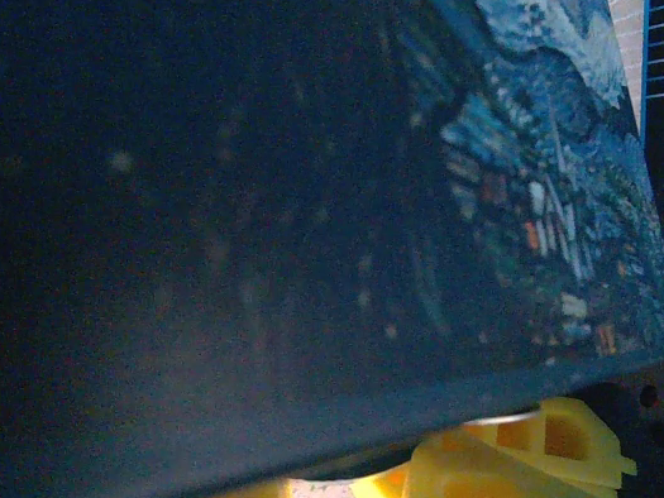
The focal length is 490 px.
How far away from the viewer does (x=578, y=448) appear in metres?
0.12

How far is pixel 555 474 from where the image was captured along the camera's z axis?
0.11 meters

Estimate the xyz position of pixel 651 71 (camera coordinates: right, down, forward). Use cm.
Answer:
(36.6, -20.3, 56.0)

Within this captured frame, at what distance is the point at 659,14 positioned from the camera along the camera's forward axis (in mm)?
548

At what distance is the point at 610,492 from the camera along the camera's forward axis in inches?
4.24

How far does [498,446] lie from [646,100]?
592mm

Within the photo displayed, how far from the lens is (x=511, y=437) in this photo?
0.391 ft

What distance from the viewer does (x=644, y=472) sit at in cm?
11.1

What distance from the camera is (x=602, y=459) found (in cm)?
11.1

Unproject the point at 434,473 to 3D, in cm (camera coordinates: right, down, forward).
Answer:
(1.5, 3.2, 6.9)

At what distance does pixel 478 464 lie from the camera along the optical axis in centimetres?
7.1

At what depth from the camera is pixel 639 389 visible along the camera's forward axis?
0.13 metres

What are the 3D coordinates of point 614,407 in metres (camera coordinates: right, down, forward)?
(0.070, 0.039, 0.118)

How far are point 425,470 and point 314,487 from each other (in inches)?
4.74
